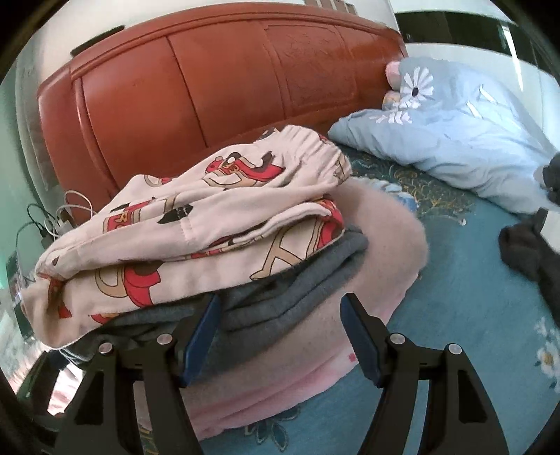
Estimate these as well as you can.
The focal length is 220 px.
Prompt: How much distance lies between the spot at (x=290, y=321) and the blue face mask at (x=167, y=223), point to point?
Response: I don't see any blue face mask in this image.

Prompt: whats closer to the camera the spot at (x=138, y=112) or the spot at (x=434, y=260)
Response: The spot at (x=434, y=260)

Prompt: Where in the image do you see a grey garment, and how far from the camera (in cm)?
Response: (x=291, y=291), 11.2 cm

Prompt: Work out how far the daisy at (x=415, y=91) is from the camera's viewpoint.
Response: 55.9 cm

